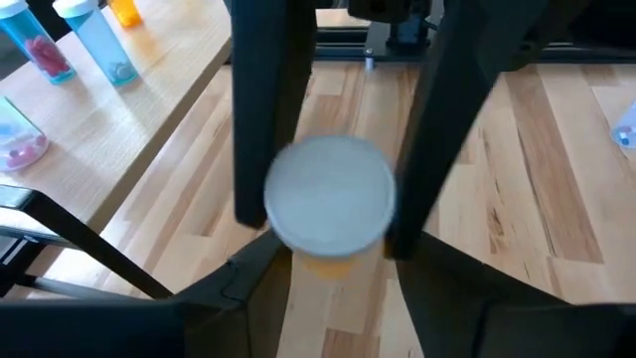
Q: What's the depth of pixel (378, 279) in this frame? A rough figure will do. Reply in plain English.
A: Approximately 11 in.
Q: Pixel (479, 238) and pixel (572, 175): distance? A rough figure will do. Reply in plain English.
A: About 5 in, straight-line.
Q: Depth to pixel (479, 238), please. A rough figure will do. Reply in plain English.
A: It's roughly 12 in from the lens.
